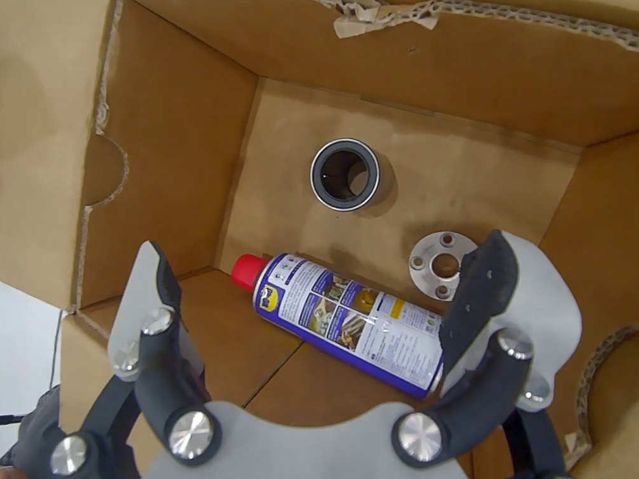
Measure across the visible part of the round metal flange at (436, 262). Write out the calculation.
Actual span: about 5.5 cm
Opposite edges: (422, 293), (451, 231)
Apparent span = sqrt((451 - 422)^2 + (293 - 231)^2) = 68 px
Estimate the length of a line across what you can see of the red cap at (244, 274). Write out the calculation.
Actual span: about 3.0 cm
Opposite edges: (239, 285), (255, 256)
Apparent span = sqrt((255 - 239)^2 + (285 - 256)^2) = 33 px
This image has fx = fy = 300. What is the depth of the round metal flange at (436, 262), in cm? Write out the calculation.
Distance = focal length * actual span / apparent span = 300 * 5.5 / 68 = 24.3 cm
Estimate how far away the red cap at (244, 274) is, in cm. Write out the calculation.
Distance = focal length * actual span / apparent span = 300 * 3.0 / 33 = 27.3 cm
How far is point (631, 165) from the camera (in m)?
0.14
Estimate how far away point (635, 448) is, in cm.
9.5
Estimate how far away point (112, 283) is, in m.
0.24
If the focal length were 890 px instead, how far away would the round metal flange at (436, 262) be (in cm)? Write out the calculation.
Distance = focal length * actual span / apparent span = 890 * 5.5 / 68 = 72.0 cm
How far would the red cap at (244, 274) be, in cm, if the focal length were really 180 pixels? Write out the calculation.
Distance = focal length * actual span / apparent span = 180 * 3.0 / 33 = 16.4 cm
